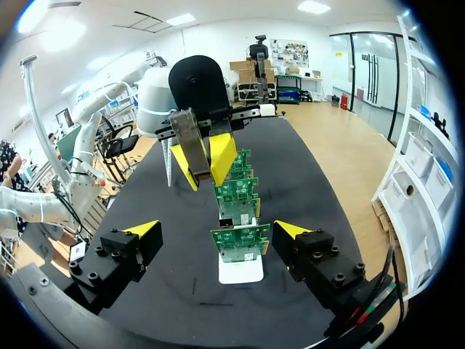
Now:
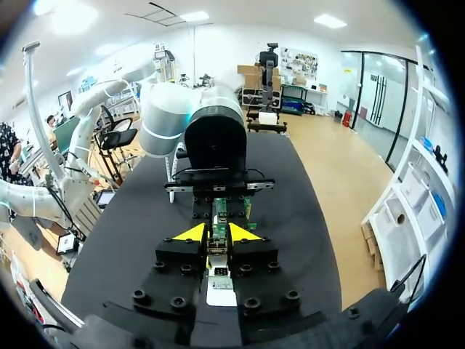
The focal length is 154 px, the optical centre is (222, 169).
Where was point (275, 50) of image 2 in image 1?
[264, 42]
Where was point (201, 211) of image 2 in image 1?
moved
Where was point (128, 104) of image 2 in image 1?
[127, 113]
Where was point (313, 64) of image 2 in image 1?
[304, 52]
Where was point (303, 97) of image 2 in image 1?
[298, 86]
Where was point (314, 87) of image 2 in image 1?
[307, 74]
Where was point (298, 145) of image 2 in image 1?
[299, 132]
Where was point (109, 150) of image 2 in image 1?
[113, 158]
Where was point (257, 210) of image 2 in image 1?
[262, 184]
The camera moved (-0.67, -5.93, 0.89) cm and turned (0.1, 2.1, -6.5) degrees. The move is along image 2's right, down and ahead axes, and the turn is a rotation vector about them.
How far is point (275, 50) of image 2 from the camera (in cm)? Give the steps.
Match in image 1: (264, 42)
Lens distortion: too large to triangulate
Estimated depth ≈ 278.6 cm
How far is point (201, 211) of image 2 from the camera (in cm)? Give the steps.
Match in image 1: it moved, so can't triangulate
Estimated depth ≈ 16.5 cm
